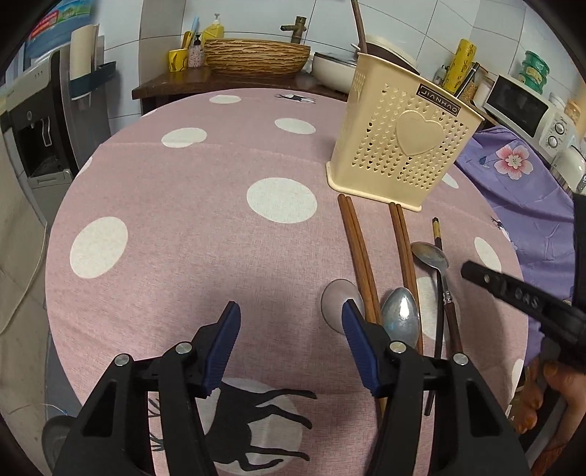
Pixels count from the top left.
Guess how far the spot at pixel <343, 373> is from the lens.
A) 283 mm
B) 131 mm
B
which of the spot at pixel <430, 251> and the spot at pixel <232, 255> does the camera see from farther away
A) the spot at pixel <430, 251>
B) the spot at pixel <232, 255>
A
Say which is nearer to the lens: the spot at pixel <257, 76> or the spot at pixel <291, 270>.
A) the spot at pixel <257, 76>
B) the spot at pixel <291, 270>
B
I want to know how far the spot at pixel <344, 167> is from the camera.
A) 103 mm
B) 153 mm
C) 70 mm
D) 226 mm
D
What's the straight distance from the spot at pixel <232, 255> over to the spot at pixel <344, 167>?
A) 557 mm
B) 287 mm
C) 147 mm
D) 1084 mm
C
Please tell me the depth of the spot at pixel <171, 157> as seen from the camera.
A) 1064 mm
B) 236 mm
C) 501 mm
B
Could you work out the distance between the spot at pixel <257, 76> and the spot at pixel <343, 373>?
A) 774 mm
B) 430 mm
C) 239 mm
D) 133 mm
A
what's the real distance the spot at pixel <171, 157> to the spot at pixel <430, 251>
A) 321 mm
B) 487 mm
A
